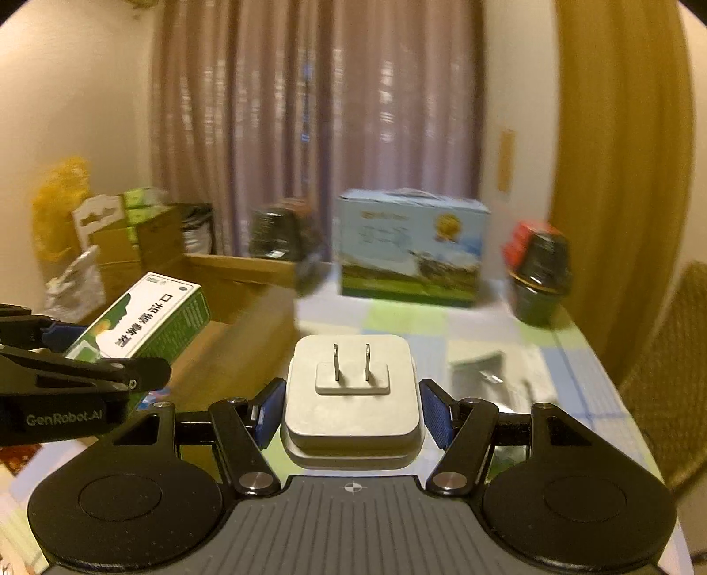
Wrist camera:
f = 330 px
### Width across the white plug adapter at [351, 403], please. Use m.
approximately 0.051 m

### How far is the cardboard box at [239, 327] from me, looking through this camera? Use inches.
approximately 13.3 in

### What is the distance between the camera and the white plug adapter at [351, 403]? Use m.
approximately 0.119 m

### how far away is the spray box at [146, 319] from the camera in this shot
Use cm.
approximately 16.7 cm

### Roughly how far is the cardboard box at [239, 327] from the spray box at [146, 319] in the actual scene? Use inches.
approximately 6.8 in

